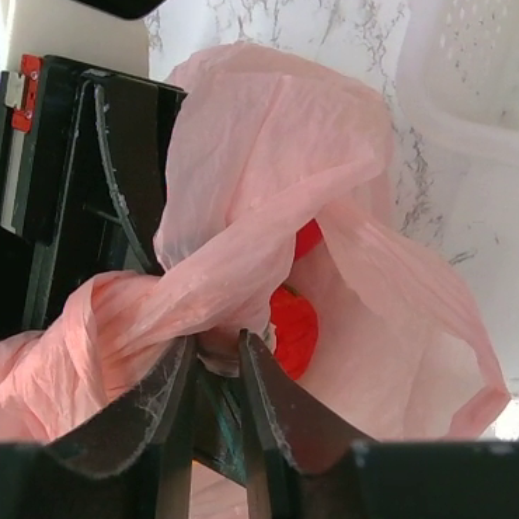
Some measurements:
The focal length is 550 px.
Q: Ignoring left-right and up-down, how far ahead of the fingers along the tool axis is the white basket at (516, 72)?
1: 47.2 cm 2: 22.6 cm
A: 2
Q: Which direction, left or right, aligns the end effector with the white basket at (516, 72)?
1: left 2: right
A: 2
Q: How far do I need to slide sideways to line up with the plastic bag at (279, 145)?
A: right by 1.8 cm
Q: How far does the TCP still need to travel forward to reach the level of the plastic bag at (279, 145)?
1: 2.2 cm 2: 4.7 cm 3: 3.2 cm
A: 2
